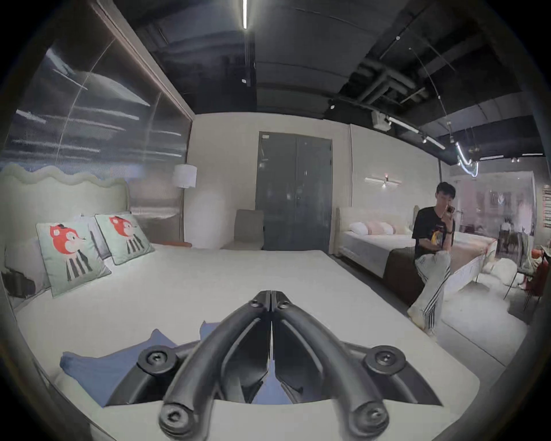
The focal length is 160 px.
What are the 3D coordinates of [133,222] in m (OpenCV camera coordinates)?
(-1.144, 0.008, 0.990)

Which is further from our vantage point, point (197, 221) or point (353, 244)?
point (197, 221)

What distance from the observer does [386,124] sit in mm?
2748

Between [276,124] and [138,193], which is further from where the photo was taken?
[276,124]

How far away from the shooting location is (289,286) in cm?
75.2

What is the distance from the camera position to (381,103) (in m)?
2.771

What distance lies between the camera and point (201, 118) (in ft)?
8.701

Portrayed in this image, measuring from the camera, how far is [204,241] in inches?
110.43

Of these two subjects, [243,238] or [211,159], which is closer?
[243,238]

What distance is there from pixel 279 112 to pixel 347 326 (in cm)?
337.7

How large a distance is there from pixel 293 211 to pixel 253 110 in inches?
85.04

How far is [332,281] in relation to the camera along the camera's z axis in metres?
0.800

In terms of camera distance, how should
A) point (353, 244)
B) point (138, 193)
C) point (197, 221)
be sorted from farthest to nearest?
1. point (197, 221)
2. point (353, 244)
3. point (138, 193)

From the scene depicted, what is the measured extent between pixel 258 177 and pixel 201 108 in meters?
1.988

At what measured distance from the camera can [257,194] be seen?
2865 millimetres

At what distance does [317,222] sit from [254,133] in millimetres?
2077

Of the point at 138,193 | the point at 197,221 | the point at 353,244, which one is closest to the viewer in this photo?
the point at 138,193

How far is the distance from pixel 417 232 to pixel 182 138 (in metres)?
3.621

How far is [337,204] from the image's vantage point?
9.879 ft

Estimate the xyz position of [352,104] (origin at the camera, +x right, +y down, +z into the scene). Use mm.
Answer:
(1756, -2651, 2815)

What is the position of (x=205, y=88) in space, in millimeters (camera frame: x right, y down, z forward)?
(-1541, -2933, 2588)

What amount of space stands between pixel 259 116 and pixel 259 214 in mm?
2058

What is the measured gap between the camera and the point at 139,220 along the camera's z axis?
59.25 inches
